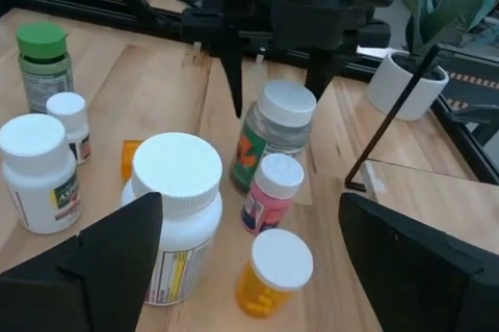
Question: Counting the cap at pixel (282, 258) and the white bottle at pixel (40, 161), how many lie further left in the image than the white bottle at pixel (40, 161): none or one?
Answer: none

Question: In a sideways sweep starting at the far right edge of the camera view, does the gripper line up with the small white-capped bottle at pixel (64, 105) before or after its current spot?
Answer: after

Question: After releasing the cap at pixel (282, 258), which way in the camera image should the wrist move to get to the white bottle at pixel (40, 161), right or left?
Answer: left

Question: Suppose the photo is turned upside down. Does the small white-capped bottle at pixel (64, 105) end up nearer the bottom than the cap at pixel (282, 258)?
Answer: yes

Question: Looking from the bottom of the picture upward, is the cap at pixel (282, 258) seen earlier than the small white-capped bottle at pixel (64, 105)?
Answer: yes

